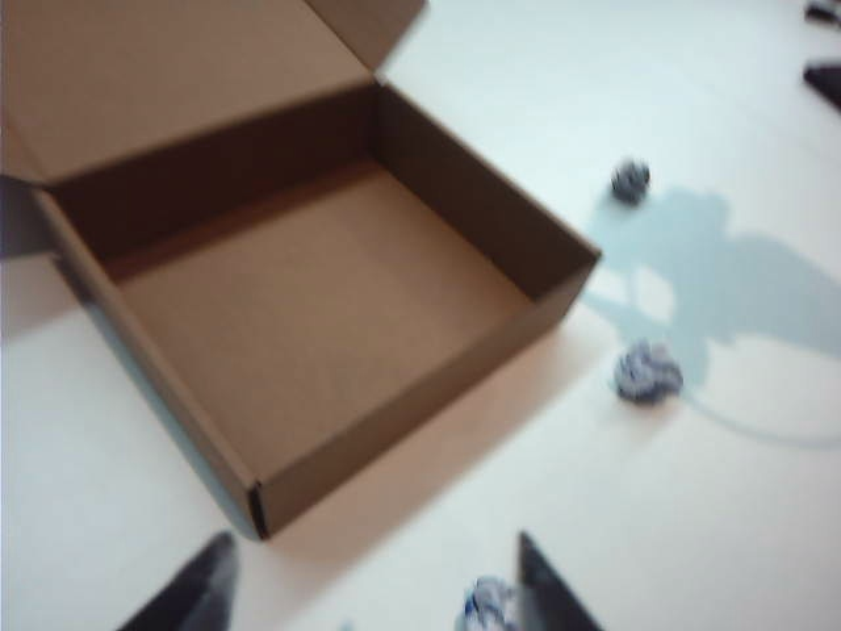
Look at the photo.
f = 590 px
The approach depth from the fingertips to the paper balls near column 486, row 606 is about 9.7 cm.
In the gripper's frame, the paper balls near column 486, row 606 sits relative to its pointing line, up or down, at 15.0 cm down.
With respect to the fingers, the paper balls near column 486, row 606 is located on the right.
